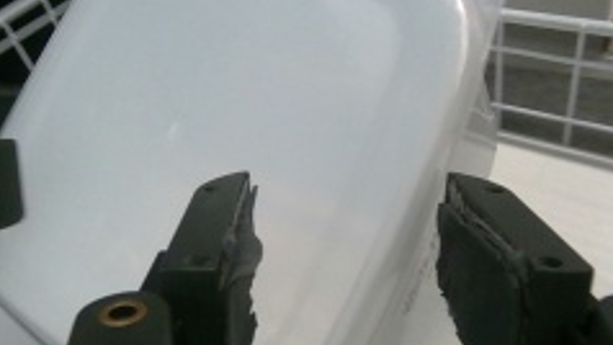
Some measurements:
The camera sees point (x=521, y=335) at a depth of 79 mm.
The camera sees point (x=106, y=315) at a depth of 69 mm.
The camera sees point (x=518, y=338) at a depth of 79 mm.
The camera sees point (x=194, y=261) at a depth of 77 mm.
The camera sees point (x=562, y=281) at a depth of 76 mm.
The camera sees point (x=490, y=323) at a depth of 88 mm.
